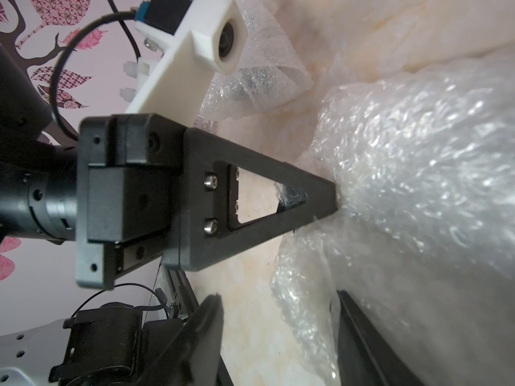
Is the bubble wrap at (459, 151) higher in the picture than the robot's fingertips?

Yes.

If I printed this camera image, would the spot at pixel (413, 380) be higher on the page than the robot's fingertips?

No.

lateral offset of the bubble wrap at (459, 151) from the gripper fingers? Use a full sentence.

Taken left-right from the claw, the bubble wrap at (459, 151) is located 5.3 cm right.

